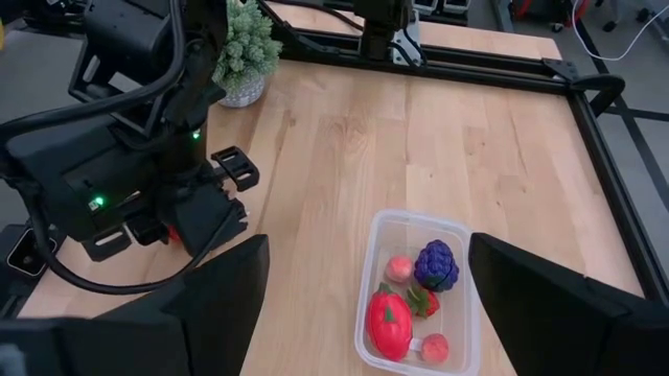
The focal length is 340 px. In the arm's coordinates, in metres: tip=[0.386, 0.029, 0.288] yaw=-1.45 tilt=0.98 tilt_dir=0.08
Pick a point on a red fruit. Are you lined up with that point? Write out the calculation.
Red fruit: pixel (389, 312)
Going straight down, the gripper lands at: (332, 374)
Offset right in the picture ≈ 0.055 m
Offset up in the picture ≈ 0.049 m
Picture right, in the arm's axes = (cos(yaw), sin(yaw)) = (cos(-1.45), sin(-1.45)) = (0.121, -0.993)
Picture up, in the arm's axes = (-sin(yaw), cos(yaw)) = (0.993, 0.121)
Move = offset right · picture right + offset up · picture up = 0.055 · (0.121, -0.993) + 0.049 · (0.993, 0.121) = (0.055, -0.049) m
Target = tip + move = (0.386, 0.029) + (0.055, -0.049) = (0.441, -0.020) m
Length of the move = √(0.055² + (-0.049)²) = 0.074 m
Lined up (within 0.02 m)? 0.074 ≥ 0.02, so no
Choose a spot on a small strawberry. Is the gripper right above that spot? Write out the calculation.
Small strawberry: pixel (421, 298)
Going straight down, the gripper lands at: (332, 374)
Offset right in the picture ≈ 0.095 m
Offset up in the picture ≈ 0.070 m
Picture right, in the arm's axes = (cos(yaw), sin(yaw)) = (cos(-1.45), sin(-1.45)) = (0.121, -0.993)
Picture up, in the arm's axes = (-sin(yaw), cos(yaw)) = (0.993, 0.121)
Move = offset right · picture right + offset up · picture up = 0.095 · (0.121, -0.993) + 0.070 · (0.993, 0.121) = (0.081, -0.086) m
Target = tip + move = (0.386, 0.029) + (0.081, -0.086) = (0.467, -0.057) m
Length of the move = √(0.081² + (-0.086)²) = 0.118 m
Lined up (within 0.02 m)? 0.118 ≥ 0.02, so no
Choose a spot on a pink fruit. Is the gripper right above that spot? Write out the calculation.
Pink fruit: pixel (435, 344)
Going straight down, the gripper lands at: (332, 374)
Offset right in the picture ≈ 0.107 m
Offset up in the picture ≈ 0.026 m
Picture right, in the arm's axes = (cos(yaw), sin(yaw)) = (cos(-1.45), sin(-1.45)) = (0.121, -0.993)
Picture up, in the arm's axes = (-sin(yaw), cos(yaw)) = (0.993, 0.121)
Move = offset right · picture right + offset up · picture up = 0.107 · (0.121, -0.993) + 0.026 · (0.993, 0.121) = (0.039, -0.103) m
Target = tip + move = (0.386, 0.029) + (0.039, -0.103) = (0.425, -0.074) m
Length of the move = √(0.039² + (-0.103)²) = 0.110 m
Lined up (within 0.02 m)? 0.110 ≥ 0.02, so no
